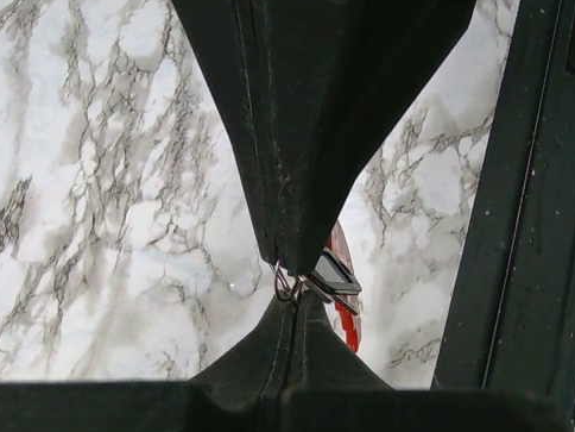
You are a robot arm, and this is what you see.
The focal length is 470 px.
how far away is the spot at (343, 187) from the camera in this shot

approx. 0.113 m

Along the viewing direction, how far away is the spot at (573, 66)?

approx. 0.382 m

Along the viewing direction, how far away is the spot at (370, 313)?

approx. 0.346 m

